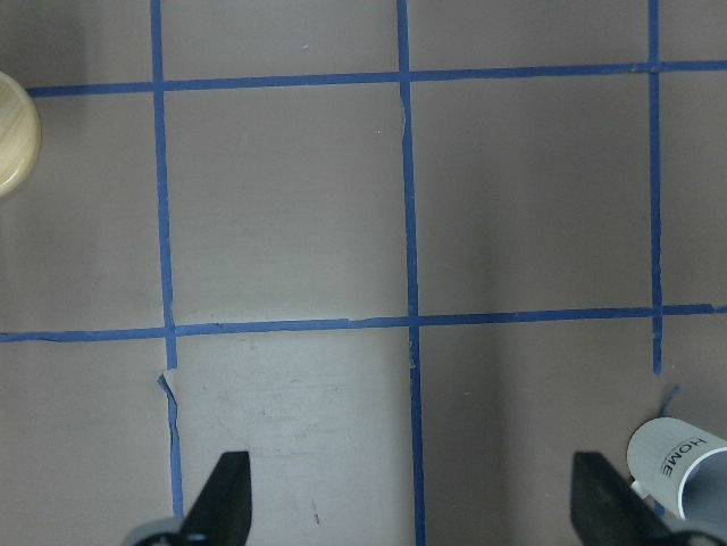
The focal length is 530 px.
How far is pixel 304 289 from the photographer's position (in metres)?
0.52

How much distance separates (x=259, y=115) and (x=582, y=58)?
1.042ft

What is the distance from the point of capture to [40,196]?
1.684 ft

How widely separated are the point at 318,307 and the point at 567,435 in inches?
10.88

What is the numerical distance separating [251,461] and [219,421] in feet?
0.17

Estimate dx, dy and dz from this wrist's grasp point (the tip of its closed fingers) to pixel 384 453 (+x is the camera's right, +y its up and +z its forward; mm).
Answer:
(5, -119, 361)

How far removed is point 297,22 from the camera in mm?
509

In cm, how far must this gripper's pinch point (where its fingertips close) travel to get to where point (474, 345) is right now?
37.0

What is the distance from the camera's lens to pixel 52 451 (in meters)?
0.52

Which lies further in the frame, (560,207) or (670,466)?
(560,207)

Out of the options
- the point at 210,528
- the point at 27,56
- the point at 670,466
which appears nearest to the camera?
the point at 210,528

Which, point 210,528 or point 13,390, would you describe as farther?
point 13,390

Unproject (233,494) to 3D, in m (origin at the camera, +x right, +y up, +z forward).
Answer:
(-0.032, -0.053, 0.127)

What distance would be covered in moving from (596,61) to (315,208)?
30.8 centimetres

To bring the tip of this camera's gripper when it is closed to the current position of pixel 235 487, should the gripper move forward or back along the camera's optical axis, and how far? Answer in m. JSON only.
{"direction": "back", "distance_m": 0.031}

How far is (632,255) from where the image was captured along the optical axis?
516 mm

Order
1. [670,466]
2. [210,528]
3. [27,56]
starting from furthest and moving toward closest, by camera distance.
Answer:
[27,56], [670,466], [210,528]

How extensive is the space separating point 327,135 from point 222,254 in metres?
0.15

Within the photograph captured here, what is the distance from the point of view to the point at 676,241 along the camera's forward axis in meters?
0.52

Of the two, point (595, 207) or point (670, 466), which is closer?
point (670, 466)

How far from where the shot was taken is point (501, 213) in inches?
20.26

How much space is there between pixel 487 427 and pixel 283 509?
219 millimetres

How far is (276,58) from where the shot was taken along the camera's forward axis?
0.51 m

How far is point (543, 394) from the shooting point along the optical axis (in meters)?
0.52

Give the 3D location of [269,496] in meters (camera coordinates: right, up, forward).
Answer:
(-0.096, -0.220, 0.523)

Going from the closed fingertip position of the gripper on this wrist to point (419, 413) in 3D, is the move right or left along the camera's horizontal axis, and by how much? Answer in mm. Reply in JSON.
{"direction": "right", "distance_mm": 40}

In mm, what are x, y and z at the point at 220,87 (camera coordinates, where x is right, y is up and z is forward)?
(-141, 182, 510)
